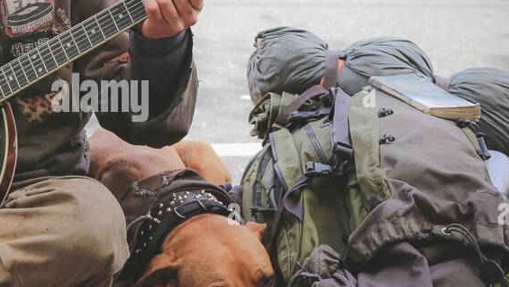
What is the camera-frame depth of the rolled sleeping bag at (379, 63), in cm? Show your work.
Opposite edges: (335, 84), (434, 68)
True span across the line of sight ≈ 28.6 cm
Span in the image = √((434 − 335)² + (84 − 68)²) = 100 px
Focal length ≈ 1360 px
Depth = focal length × true span / span in the image = 1360 × 28.6 / 100 = 389.0 cm
